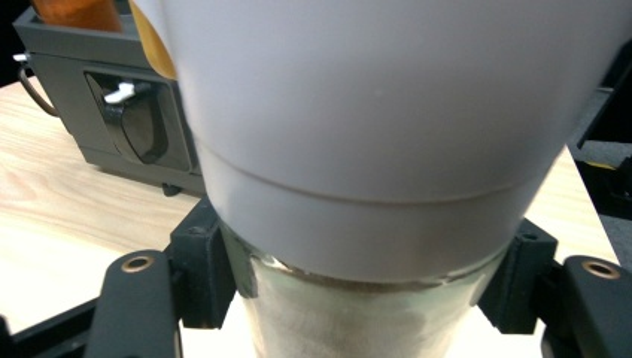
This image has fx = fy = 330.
The spot at (351,342) vs the spot at (26,224): is the first one nearer the camera?
Answer:
Yes.
The spot at (146,148) vs the spot at (277,233): is the first one nearer the camera?
Answer:
No.
The spot at (558,211) vs the spot at (249,242): is the first one nearer the camera?
Answer:
No.
Under 1 in from the camera, the spot at (340,211)?
Answer:
No.
Compute the norm of the vector from the spot at (26,224) to the spot at (277,233). Measure in inches. Round it. Digits only.
Answer:
12
